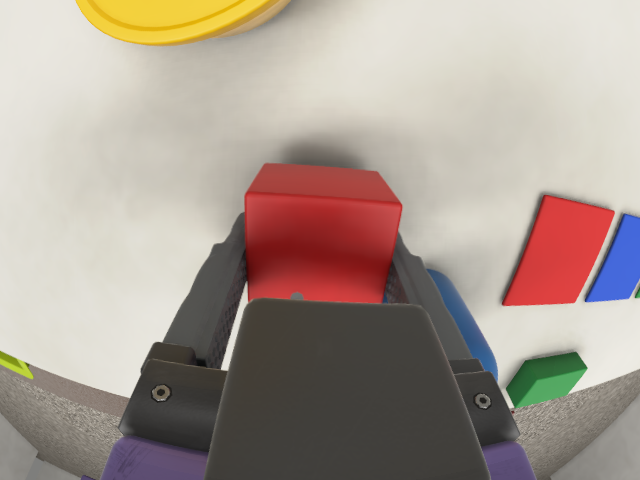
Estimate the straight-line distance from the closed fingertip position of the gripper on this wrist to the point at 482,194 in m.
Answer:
0.108

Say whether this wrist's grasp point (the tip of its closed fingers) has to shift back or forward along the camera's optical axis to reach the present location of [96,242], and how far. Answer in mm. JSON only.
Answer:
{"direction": "forward", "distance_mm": 23}

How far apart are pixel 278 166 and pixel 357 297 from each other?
7.2cm

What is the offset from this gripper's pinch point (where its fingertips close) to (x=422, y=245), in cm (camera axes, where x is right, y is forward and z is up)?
(6.8, 2.8, -0.9)

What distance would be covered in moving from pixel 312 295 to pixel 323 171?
0.058m

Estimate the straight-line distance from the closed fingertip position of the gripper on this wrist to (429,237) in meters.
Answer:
0.077

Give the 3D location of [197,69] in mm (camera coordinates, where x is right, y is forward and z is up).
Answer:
(-66, 144, 92)

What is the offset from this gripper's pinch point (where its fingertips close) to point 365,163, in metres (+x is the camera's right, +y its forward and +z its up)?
(0.027, 0.003, 0.037)

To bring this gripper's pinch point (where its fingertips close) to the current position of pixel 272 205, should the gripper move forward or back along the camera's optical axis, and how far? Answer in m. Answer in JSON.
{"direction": "back", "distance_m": 0.055}

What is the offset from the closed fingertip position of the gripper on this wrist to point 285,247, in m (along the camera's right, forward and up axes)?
(-0.012, -0.047, -0.008)

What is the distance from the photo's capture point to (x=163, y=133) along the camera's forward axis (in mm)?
159

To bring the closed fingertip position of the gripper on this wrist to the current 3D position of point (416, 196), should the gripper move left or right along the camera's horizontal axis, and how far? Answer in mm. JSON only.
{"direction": "right", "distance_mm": 60}

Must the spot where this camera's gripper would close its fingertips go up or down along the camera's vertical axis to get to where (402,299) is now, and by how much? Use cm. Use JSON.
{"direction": "down", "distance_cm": 2.7}

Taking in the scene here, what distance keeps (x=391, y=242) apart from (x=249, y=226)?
2.18 inches

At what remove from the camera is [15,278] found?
8.19 inches

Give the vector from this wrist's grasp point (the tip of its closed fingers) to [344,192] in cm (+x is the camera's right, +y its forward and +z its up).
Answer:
(1.1, -4.9, 1.3)

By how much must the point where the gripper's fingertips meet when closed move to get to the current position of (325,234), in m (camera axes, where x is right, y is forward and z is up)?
(0.004, -0.049, -0.003)

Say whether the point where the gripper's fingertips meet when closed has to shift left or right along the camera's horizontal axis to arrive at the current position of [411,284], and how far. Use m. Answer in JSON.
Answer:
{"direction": "right", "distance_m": 0.036}

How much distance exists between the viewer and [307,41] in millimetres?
140

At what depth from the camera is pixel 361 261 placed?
0.411 feet
